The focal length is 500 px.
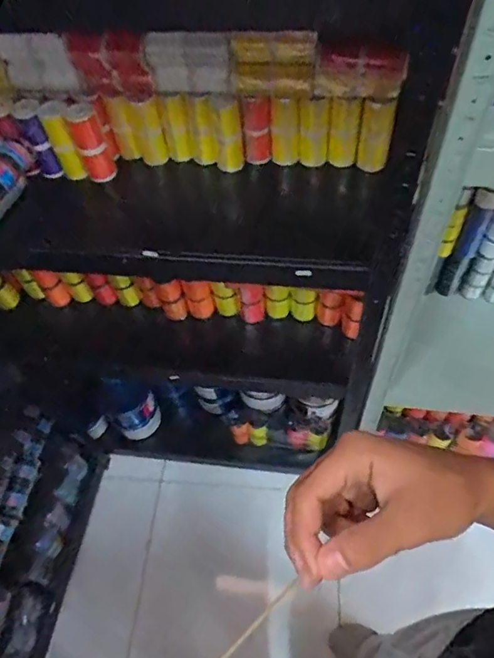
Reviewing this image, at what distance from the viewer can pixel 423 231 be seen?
879 millimetres

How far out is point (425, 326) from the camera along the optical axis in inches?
39.68

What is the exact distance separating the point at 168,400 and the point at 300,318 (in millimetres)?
570

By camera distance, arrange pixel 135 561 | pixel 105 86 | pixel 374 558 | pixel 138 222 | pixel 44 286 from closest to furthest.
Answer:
1. pixel 374 558
2. pixel 105 86
3. pixel 138 222
4. pixel 44 286
5. pixel 135 561

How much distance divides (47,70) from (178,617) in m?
1.286

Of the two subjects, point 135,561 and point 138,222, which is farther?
point 135,561

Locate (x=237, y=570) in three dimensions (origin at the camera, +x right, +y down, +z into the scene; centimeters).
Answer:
(-2.6, 68.0, 139.7)

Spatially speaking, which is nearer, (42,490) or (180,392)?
(42,490)

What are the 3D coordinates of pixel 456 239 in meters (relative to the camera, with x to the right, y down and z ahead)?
(0.368, -0.158, 0.873)

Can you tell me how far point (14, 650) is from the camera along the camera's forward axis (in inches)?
42.14

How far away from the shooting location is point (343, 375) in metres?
1.052

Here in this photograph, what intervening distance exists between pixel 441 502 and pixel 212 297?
0.739 m

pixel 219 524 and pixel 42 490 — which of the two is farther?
pixel 219 524

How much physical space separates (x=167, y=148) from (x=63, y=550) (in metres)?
1.040

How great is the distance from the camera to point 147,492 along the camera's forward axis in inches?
55.79

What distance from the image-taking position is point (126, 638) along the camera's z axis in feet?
4.100

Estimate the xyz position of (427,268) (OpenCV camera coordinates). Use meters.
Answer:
(0.345, -0.115, 0.947)

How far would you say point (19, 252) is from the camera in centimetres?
73.0

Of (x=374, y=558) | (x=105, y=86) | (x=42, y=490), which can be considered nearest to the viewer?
(x=374, y=558)

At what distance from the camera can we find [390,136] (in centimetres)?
66.7

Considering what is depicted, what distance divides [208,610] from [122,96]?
4.145ft

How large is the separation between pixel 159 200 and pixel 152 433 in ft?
2.677

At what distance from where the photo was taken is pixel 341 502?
0.333 meters
